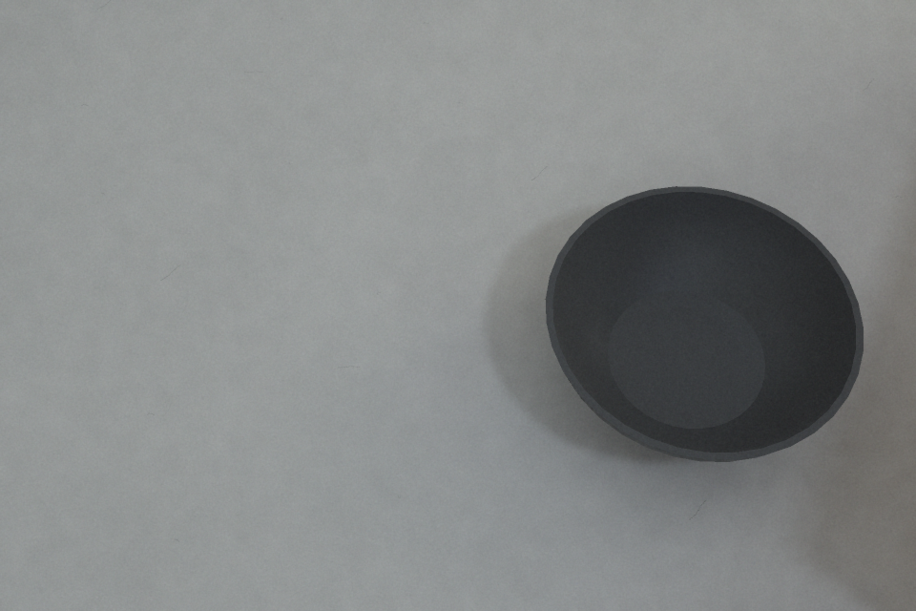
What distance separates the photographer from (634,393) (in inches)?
18.54

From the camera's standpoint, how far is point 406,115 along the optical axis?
21.86 inches

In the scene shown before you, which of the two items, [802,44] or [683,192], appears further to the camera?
[802,44]

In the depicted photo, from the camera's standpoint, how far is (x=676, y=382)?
18.67 inches

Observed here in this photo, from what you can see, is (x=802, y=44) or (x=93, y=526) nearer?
(x=93, y=526)

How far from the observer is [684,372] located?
47.7 centimetres

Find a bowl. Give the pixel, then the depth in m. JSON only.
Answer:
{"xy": [704, 324], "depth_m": 0.489}

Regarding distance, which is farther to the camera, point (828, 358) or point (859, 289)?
point (859, 289)

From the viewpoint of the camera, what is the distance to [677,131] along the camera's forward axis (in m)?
0.551

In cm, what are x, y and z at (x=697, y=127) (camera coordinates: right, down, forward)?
(12.1, -9.0, 55.3)

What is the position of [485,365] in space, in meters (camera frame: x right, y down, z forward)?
(0.012, 0.026, 0.483)

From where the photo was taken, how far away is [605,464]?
0.459 metres

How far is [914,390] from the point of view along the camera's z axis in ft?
1.566

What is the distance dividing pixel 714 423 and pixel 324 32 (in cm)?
29.1

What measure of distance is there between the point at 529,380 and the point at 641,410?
5.0 centimetres

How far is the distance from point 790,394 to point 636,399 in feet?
0.209

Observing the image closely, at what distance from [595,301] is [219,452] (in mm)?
175

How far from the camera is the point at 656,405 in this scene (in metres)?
0.468
